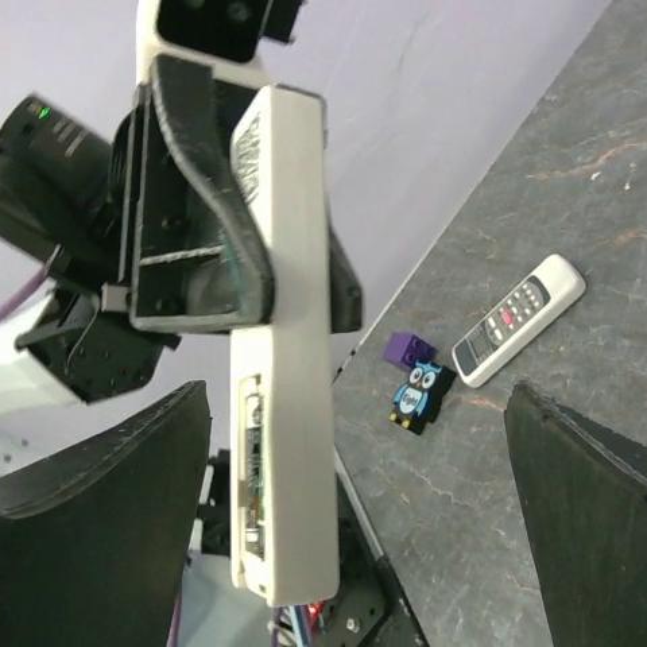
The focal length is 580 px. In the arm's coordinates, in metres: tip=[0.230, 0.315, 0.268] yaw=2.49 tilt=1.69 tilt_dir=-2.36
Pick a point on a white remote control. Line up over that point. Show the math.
White remote control: at (550, 289)
Where the gripper would land: right of the picture
Error right in the picture ~ -0.032 m
Error up in the picture ~ 0.285 m
Picture right, in the arm's axes = (cos(yaw), sin(yaw)) = (cos(2.49), sin(2.49)) = (-0.795, 0.606)
Picture up, in the arm's axes = (-sin(yaw), cos(yaw)) = (-0.606, -0.795)
Move = error right * picture right + error up * picture up = -0.032 * (-0.795, 0.606) + 0.285 * (-0.606, -0.795) = (-0.147, -0.246) m
Target = tip + move = (0.230, 0.315) + (-0.147, -0.246) = (0.083, 0.069) m
Length of the move = sqrt((-0.147)**2 + (-0.246)**2) = 0.287 m
Already lined up (within 0.02 m)? 0.287 >= 0.02, so no
